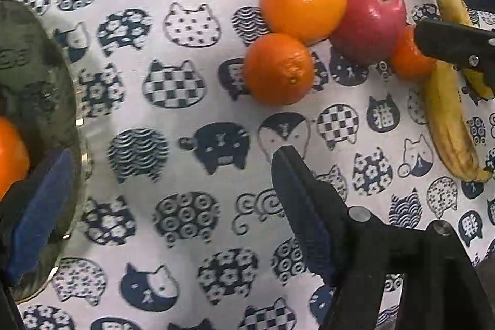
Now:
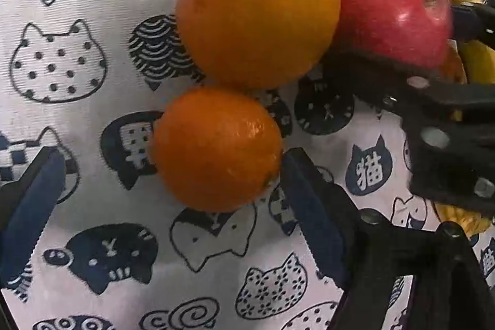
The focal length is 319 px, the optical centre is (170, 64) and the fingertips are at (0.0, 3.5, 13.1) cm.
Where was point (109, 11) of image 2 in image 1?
[220, 1]
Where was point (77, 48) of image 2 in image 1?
[203, 19]
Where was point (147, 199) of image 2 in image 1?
[244, 109]
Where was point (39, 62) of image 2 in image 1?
[181, 24]
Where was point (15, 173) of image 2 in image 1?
[165, 85]
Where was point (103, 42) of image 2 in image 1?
[217, 18]
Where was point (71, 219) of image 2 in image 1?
[198, 117]
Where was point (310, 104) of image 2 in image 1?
[339, 66]
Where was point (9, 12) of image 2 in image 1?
out of view
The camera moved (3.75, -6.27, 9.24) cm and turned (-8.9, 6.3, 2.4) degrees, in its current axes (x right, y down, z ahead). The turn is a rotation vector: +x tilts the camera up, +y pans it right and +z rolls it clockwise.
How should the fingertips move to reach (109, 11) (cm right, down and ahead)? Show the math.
Same point in image 1: (220, 1)
Lens distortion: small
Without the rotation = (220, 1) rotated by (8.9, -6.3, -2.4) degrees = (182, -53)
Shift in x = 182 - 109 = 73 px
Pixels from centre = 182 - 170 = 12 px
Depth = (focal length × move right - pixels from centre × move ahead) / shift = (319 × 3.75 - 12 × 9.24) / 73 = (1196.25 - 110.88) / 73 = 1085.37 / 73 = 14.9 cm
Right of the camera = (x - centre x) × depth / focal length = (109 - 170) × 14.9 / 319 = -2.8 cm
Down from the camera = (y - centre y) × depth / focal length = (11 - 64) × 14.9 / 319 = -2.5 cm
Offset = (right, down, depth) - fingertips = (-2.8, -2.5, 14.9) - (0.0, 3.5, 13.1) = (-2.8, -6.0, 1.8) cm
If I closed now, would that point be between the fingertips? no
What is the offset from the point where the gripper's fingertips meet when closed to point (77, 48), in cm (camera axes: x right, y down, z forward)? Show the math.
Same point in image 1: (203, 19)
Lens distortion: small
Without the rotation = (203, 19) rotated by (8.9, -6.3, -2.4) degrees = (165, -33)
Shift in x = 165 - 77 = 88 px
Pixels from centre = 165 - 170 = -5 px
Depth = (focal length × move right - pixels from centre × move ahead) / shift = (319 × 3.75 - (-5) × 9.24) / 88 = (1196.25 - (-46.2)) / 88 = 1242.45 / 88 = 14.1 cm
Right of the camera ≈ -4.3 cm
Down from the camera ≈ -0.7 cm
Offset = (right, down, depth) - fingertips = (-4.3, -0.7, 14.1) - (0.0, 3.5, 13.1) = (-4.3, -4.2, 1.0) cm
If I closed now, would that point be between the fingertips? no
